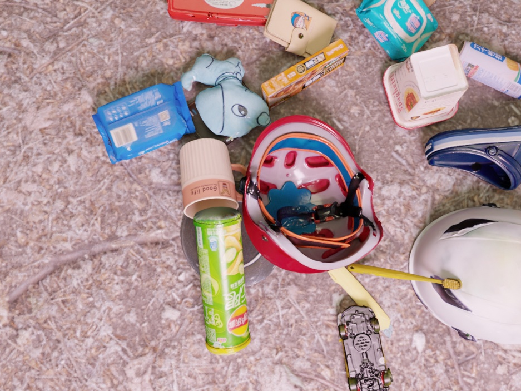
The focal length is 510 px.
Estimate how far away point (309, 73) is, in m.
0.833
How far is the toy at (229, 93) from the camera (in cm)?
83.3
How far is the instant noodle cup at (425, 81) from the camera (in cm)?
83.0
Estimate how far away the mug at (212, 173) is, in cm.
81.3
